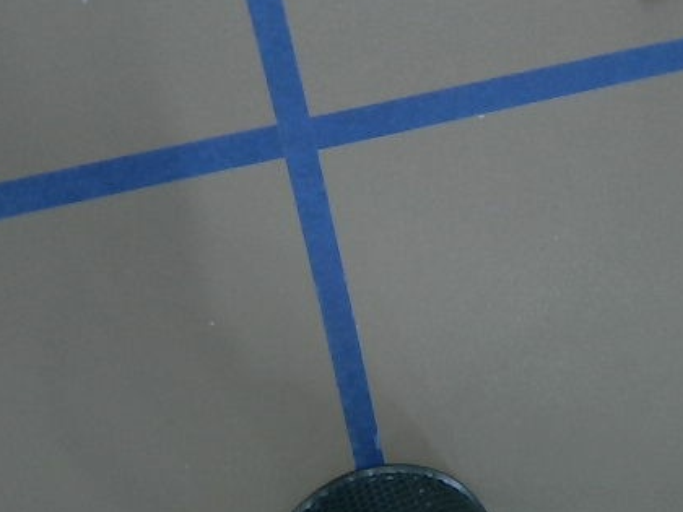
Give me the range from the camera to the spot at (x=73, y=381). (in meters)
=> 0.231 meters
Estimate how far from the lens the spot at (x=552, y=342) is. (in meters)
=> 0.250 meters
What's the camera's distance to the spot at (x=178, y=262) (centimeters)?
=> 22.9 centimeters
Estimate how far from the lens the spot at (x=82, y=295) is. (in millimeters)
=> 227 millimeters
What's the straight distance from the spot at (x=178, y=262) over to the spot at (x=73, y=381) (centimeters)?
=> 4.8 centimeters
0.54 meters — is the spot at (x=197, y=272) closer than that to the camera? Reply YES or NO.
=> YES
